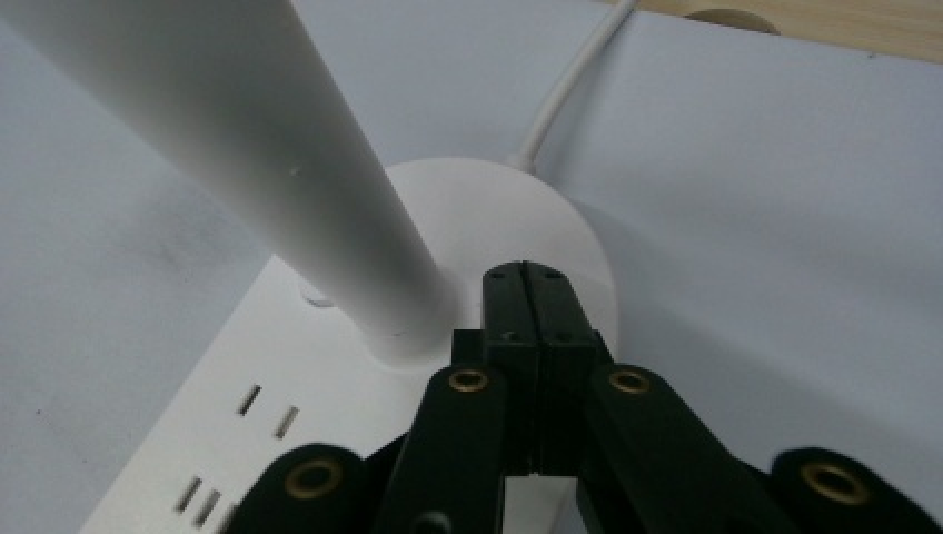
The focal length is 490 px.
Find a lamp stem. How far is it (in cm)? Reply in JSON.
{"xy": [254, 145], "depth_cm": 5.2}
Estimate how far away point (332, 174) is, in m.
0.062
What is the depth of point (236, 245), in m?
0.181
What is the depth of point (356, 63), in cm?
21.3
